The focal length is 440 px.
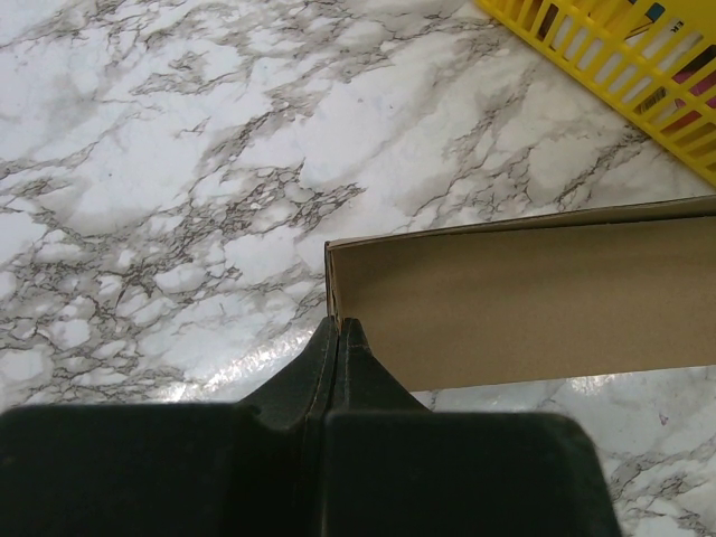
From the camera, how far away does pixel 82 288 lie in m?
0.347

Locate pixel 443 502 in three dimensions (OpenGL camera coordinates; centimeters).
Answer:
(0.5, -1.5, -2.9)

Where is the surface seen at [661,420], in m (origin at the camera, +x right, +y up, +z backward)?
(0.238, -0.116, -0.343)

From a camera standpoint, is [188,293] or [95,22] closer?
[188,293]

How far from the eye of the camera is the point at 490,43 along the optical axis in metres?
0.396

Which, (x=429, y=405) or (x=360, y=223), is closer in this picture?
(x=429, y=405)

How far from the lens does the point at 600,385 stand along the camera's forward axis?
346 millimetres

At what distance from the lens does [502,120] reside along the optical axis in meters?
0.383

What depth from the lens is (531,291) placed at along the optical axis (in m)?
0.180

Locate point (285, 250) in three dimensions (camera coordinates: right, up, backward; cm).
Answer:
(-6.1, 1.9, -35.7)

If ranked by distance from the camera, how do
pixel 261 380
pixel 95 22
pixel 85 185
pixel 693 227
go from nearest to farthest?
pixel 693 227
pixel 261 380
pixel 85 185
pixel 95 22

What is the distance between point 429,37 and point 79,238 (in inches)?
13.70

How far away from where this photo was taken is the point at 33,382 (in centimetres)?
33.4

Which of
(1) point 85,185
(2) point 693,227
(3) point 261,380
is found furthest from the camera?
(1) point 85,185

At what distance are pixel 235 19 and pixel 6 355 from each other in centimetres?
34.0

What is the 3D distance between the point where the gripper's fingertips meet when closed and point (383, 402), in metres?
0.071

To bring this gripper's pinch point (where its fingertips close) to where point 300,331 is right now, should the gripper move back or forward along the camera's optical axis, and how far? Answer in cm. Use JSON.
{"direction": "forward", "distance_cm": 19.7}

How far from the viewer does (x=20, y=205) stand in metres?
0.357

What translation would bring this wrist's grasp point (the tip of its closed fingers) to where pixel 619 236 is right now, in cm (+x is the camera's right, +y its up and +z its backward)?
(11.6, 3.5, -3.5)

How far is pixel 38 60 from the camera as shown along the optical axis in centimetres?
38.0

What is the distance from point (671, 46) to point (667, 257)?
0.199 metres

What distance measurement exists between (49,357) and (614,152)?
19.59 inches

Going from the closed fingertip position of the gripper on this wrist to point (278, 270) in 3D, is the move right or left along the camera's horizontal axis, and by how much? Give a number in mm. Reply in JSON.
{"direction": "left", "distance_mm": 61}

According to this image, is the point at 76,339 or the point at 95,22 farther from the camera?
the point at 95,22

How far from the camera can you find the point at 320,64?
15.25 inches

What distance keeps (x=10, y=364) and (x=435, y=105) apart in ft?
1.326

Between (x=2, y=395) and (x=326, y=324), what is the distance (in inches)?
13.26
